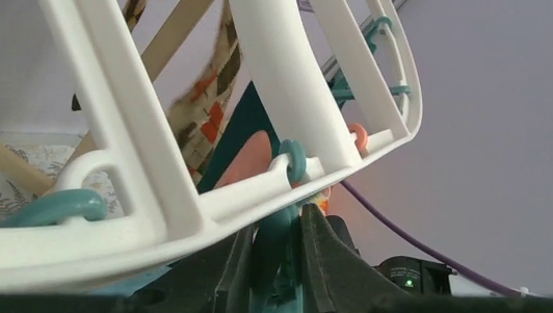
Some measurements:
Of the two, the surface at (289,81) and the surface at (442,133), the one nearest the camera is the surface at (289,81).
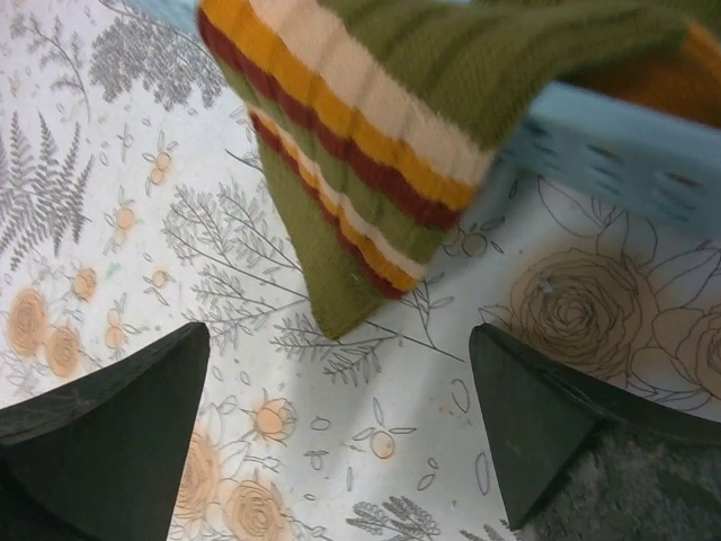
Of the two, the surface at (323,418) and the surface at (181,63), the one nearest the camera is the surface at (323,418).
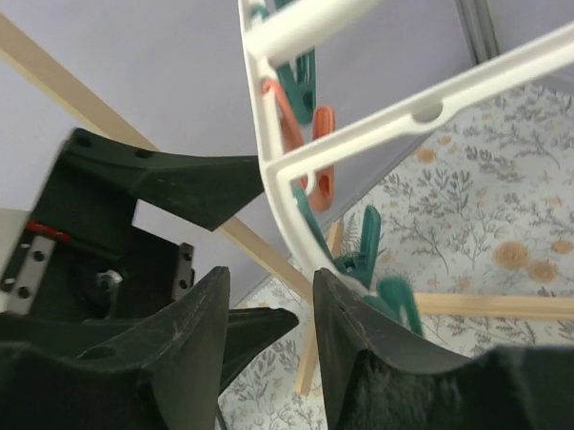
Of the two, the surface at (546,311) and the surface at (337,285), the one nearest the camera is the surface at (337,285).
